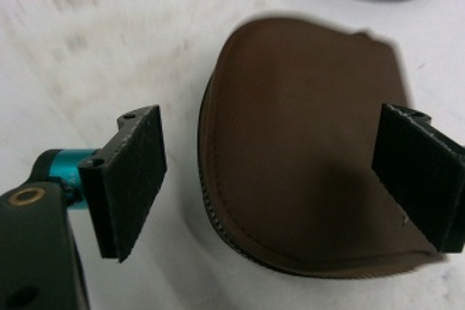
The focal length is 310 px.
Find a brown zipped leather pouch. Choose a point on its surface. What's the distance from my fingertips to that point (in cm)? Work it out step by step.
Where the fingertips would meet: pixel (269, 158), depth ≈ 11.2 cm
Brown zipped leather pouch: pixel (299, 141), depth ≈ 9.7 cm
Ahead = object depth − fingertip depth = 9.7 − 11.2 = -1.5 cm
Right of the fingertips ≈ 0.8 cm
Down from the fingertips ≈ -0.6 cm
Total distance = √(ahead² + right² + down²) = √((-1.5)² + 0.8² + (-0.6)²) = 1.8 cm
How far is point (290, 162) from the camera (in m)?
0.105
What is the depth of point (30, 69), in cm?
13.4
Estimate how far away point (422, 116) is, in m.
0.091
